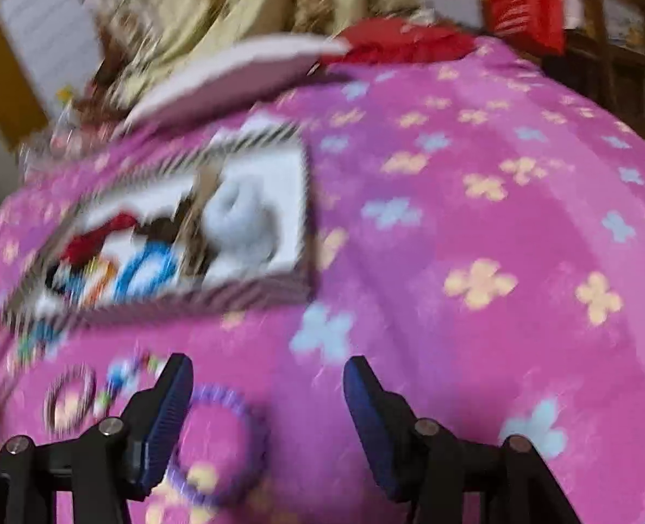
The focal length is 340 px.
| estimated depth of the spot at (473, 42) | 55.2 centimetres |
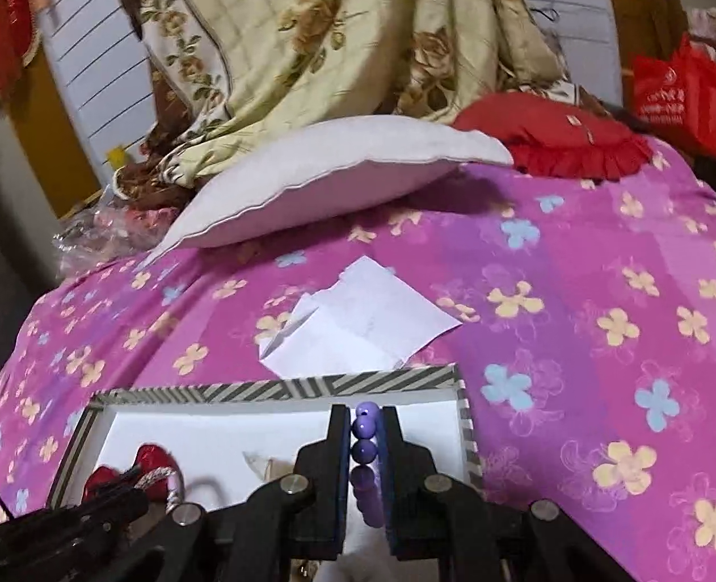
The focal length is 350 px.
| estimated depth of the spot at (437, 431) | 19.3 centimetres |
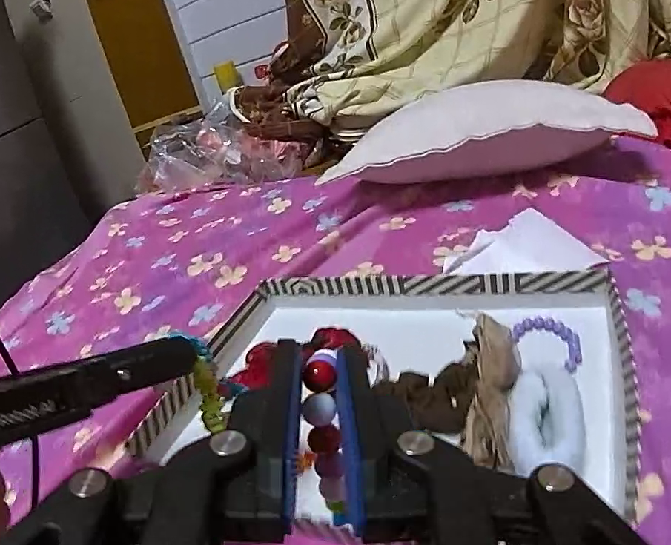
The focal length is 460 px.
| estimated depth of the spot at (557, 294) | 33.8 centimetres |
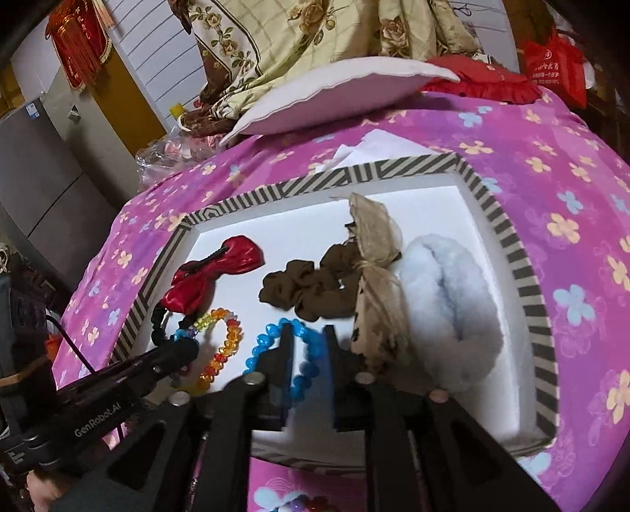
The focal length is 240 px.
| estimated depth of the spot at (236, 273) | 22.5 centimetres |
